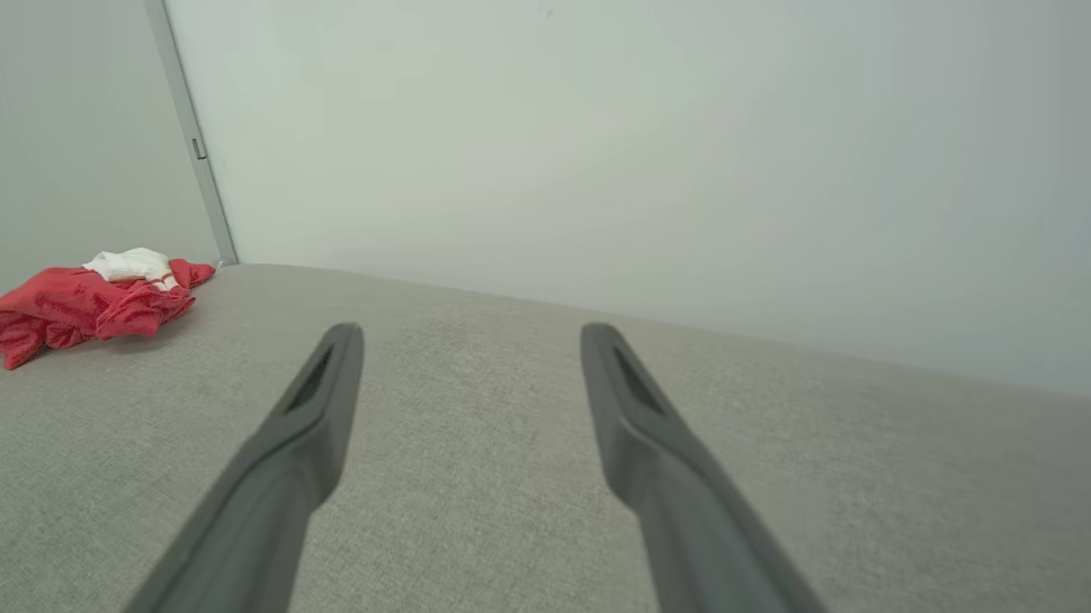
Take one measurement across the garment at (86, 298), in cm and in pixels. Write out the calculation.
Physical span ≈ 6.2 cm
Edges: (79, 268), (96, 338)
Apparent span = √((96 − 79)² + (338 − 268)²) = 72 px
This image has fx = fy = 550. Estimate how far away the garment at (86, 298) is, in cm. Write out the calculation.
Depth = focal length × physical span / apparent span = 550 × 6.2 / 72 = 47.4 cm
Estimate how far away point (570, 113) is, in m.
0.62
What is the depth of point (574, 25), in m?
0.58
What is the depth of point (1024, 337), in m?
0.48
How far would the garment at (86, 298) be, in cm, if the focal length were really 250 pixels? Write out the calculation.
Depth = focal length × physical span / apparent span = 250 × 6.2 / 72 = 21.5 cm
